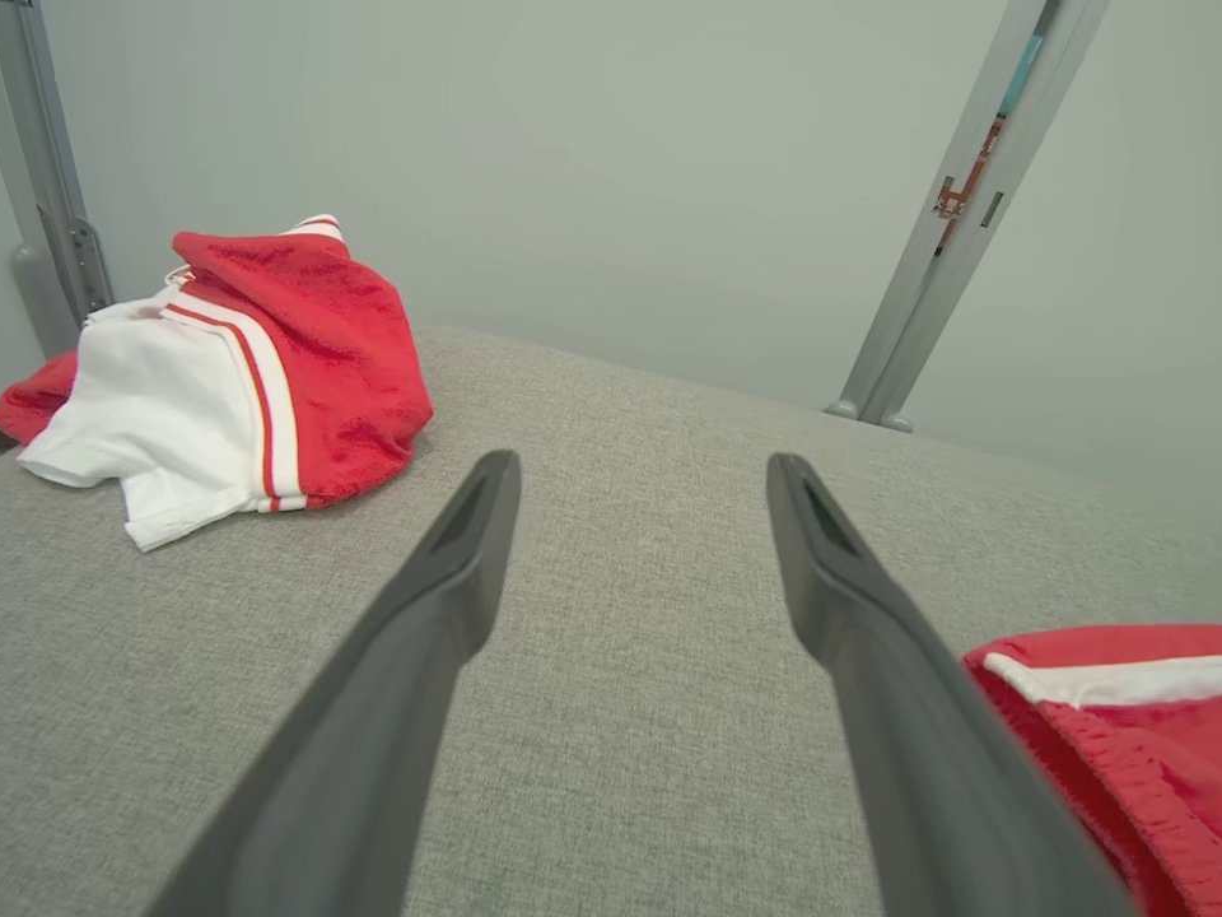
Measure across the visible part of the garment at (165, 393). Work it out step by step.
Physical size ≈ 20.4 cm
Edge pixels: (11, 436), (407, 326)
Apparent size = √((407 − 11)² + (436 − 326)²) = 411 px
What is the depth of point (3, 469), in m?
0.271
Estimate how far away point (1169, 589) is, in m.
0.326
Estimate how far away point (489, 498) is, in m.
0.092
